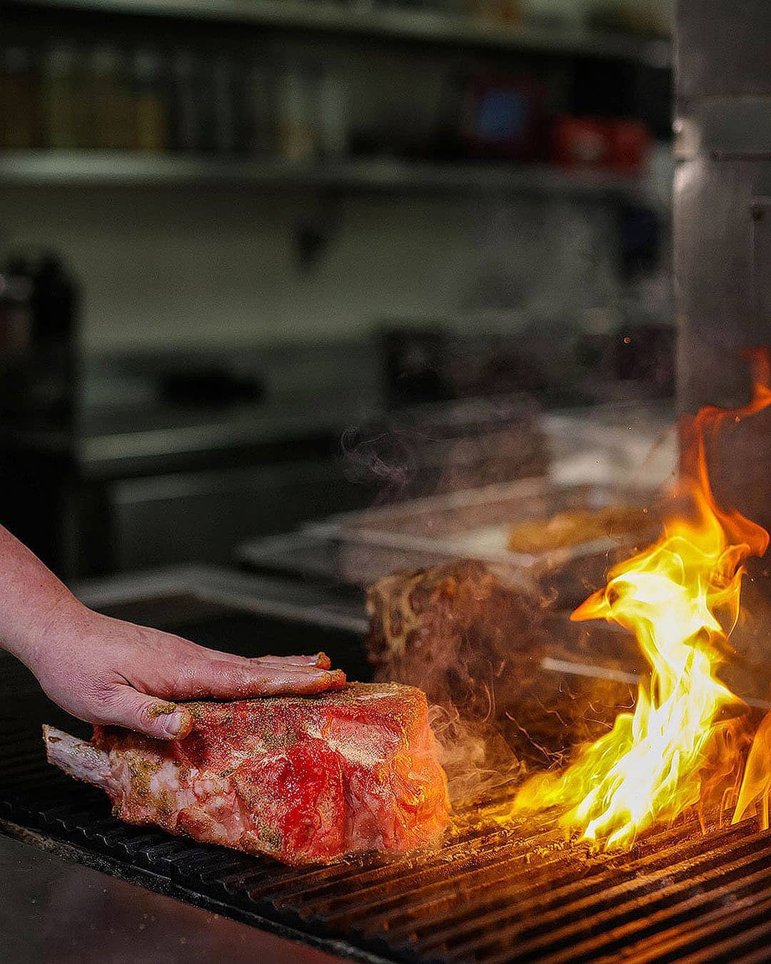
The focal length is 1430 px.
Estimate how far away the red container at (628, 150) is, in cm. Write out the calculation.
Opposite edges: (630, 121), (630, 174)
Physical size ≈ 23.2 cm
Apparent size = 174 - 121 = 53 px
Depth = focal length × physical size / apparent size = 1430 × 23.2 / 53 = 626.0 cm
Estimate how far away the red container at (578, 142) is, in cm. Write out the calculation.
Opposite edges: (552, 142), (610, 142)
Physical size ≈ 24.8 cm
Apparent size = 610 - 552 = 58 px
Depth = focal length × physical size / apparent size = 1430 × 24.8 / 58 = 611.4 cm
